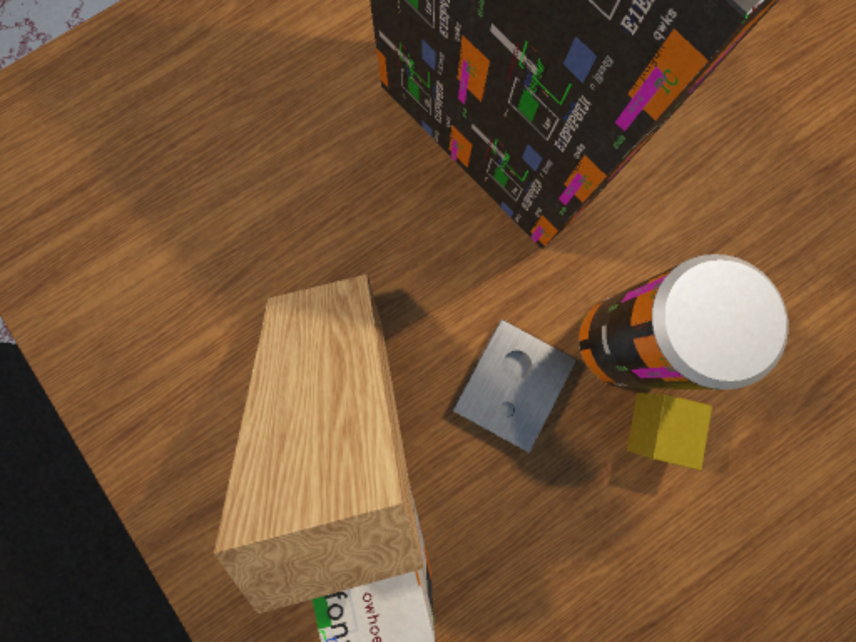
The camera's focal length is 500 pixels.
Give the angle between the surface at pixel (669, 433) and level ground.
0 deg
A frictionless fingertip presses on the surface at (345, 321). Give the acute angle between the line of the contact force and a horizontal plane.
40 deg
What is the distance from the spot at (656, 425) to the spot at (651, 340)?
96 millimetres
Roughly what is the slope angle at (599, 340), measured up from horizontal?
90 deg
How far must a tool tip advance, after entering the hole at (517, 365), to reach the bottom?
11 millimetres
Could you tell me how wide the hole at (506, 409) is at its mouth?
11 millimetres
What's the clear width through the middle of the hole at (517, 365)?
20 millimetres
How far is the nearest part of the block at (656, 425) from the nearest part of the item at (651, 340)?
4 millimetres
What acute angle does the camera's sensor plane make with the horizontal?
7 deg
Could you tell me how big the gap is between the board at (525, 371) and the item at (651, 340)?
7 millimetres
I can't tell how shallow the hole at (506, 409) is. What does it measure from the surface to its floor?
4 millimetres
